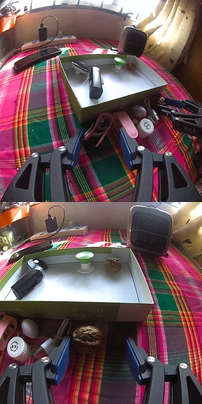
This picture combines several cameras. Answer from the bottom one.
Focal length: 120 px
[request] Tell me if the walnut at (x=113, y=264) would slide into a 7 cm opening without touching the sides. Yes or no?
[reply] yes
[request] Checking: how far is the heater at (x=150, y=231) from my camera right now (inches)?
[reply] 8.5 in or so.
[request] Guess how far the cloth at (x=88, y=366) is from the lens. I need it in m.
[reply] 0.110 m from the camera.
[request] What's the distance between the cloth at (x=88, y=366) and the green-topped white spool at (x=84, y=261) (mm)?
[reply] Approximately 165 mm.
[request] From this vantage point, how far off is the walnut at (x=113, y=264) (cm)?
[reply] Approximately 19.0 cm.
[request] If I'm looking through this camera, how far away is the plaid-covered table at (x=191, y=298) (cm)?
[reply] Approximately 16.7 cm.
